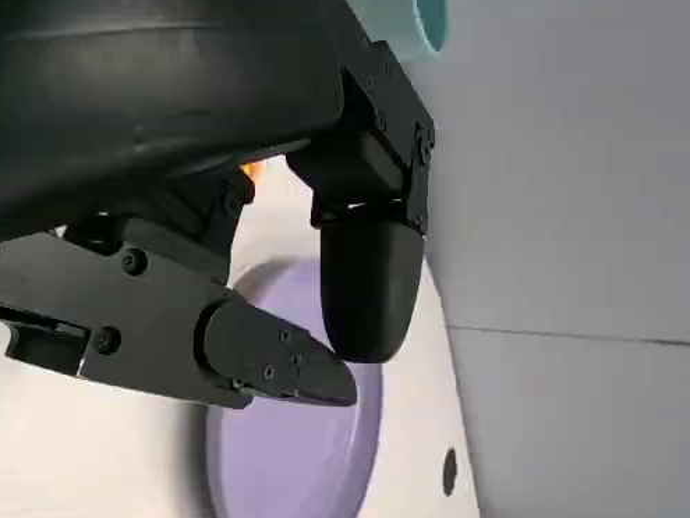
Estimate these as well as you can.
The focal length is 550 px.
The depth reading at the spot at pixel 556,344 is 22.8 in.
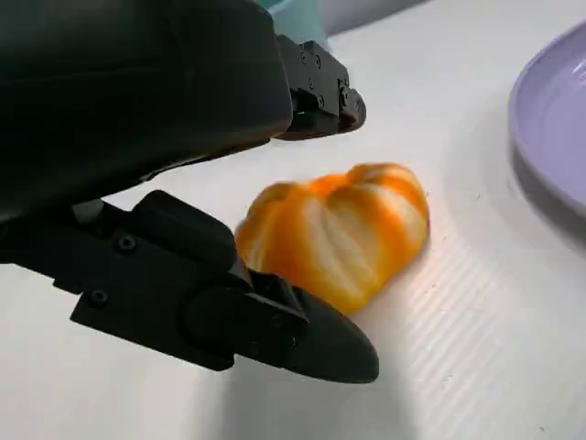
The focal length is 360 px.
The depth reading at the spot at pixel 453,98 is 10.0 in.
